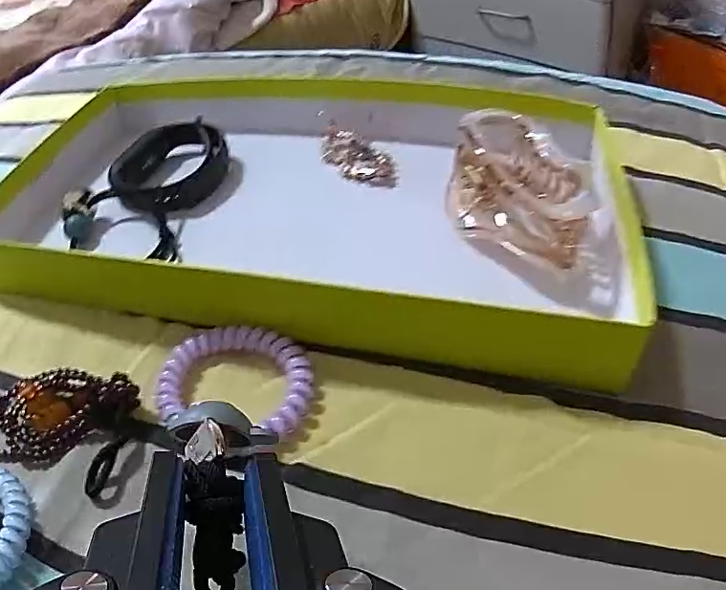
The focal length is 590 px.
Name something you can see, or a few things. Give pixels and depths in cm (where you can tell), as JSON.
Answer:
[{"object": "black leather band", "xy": [180, 162]}, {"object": "small rose-gold chain", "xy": [359, 159]}, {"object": "black cord necklace", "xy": [213, 525]}, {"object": "shallow lime-green cardboard tray", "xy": [309, 300], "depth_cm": 18.8}]

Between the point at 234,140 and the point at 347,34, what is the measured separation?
0.746m

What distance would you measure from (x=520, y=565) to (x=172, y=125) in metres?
0.262

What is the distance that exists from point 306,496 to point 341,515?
0.039ft

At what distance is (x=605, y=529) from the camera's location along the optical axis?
0.155 meters

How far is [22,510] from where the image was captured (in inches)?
5.80

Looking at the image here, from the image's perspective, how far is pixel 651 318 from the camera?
0.168m

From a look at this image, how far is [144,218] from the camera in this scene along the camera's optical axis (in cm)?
26.1

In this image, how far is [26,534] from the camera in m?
0.144

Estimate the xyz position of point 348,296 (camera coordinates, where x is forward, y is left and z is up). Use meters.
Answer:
(0.183, 0.004, -0.001)

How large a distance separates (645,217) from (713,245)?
1.47 inches

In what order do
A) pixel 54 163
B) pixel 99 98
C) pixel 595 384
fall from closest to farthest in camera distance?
1. pixel 595 384
2. pixel 54 163
3. pixel 99 98

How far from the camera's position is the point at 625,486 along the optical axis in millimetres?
164

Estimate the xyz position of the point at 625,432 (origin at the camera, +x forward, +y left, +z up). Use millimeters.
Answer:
(178, -89, -43)

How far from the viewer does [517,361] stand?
0.616 ft

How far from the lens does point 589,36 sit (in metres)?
0.868

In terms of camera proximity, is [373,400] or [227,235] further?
[227,235]

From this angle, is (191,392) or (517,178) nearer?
(191,392)
